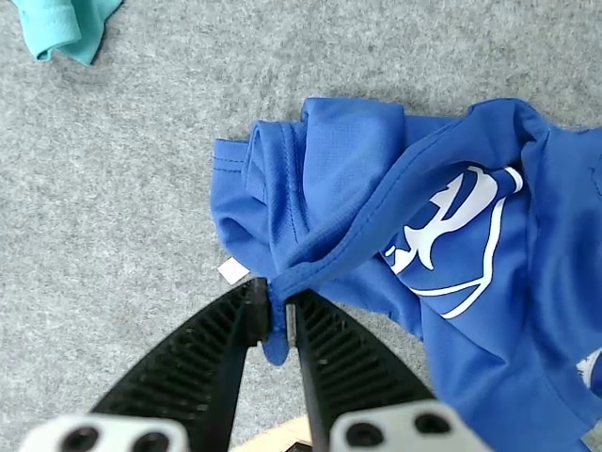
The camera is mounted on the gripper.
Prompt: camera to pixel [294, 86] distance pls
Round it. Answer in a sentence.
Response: The estimated depth of pixel [294, 86] from the camera is 10 inches.

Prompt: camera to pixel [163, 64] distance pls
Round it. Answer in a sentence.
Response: The estimated depth of pixel [163, 64] from the camera is 10 inches.

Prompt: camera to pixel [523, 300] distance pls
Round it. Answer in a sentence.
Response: The estimated depth of pixel [523, 300] from the camera is 8 inches.

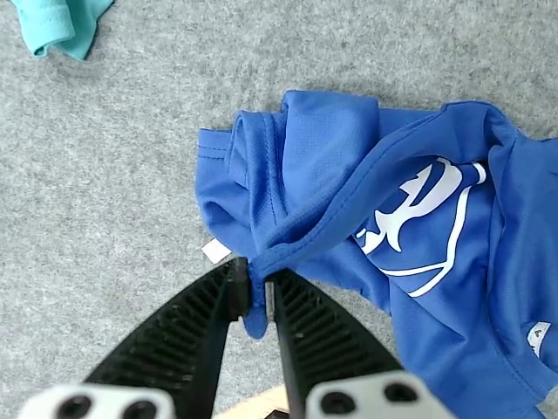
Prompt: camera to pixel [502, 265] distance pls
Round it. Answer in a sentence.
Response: The estimated depth of pixel [502, 265] from the camera is 9 inches.

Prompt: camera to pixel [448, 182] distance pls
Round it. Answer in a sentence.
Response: The estimated depth of pixel [448, 182] from the camera is 9 inches.

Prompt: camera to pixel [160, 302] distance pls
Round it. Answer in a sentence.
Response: The estimated depth of pixel [160, 302] from the camera is 11 inches.

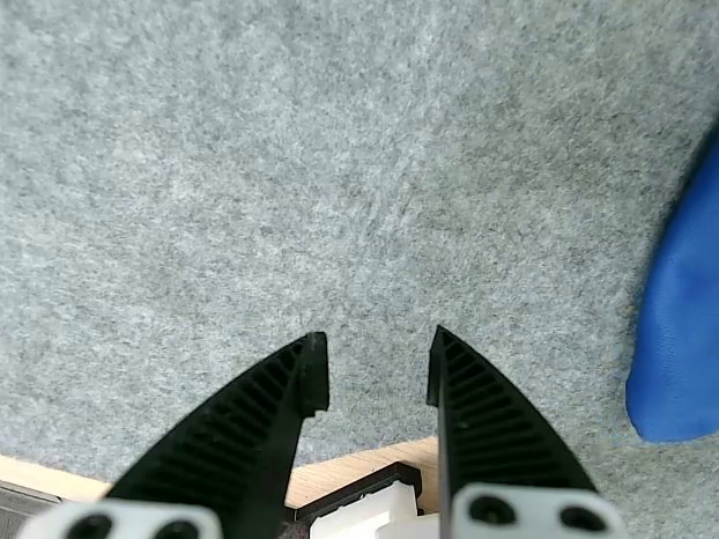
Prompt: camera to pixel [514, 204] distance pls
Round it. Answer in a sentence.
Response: The estimated depth of pixel [514, 204] from the camera is 7 inches.

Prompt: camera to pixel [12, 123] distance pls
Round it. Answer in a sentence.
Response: The estimated depth of pixel [12, 123] from the camera is 7 inches.

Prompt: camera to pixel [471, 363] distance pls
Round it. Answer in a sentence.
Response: The estimated depth of pixel [471, 363] from the camera is 4 inches.

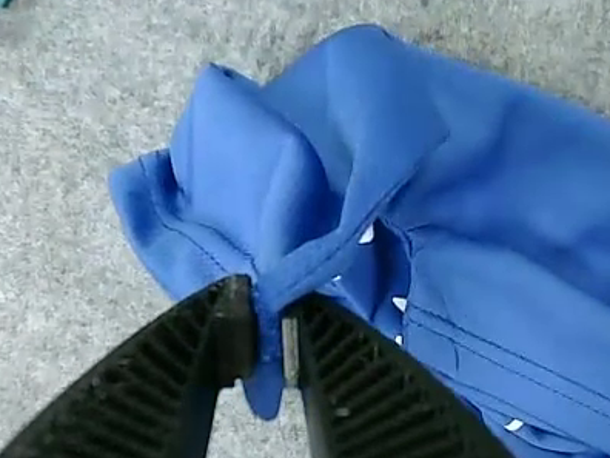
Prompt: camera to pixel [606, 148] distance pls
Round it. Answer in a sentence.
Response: The estimated depth of pixel [606, 148] from the camera is 10 inches.

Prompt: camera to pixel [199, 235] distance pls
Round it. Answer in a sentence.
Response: The estimated depth of pixel [199, 235] from the camera is 9 inches.

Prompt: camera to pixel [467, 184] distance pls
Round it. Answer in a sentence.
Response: The estimated depth of pixel [467, 184] from the camera is 9 inches.

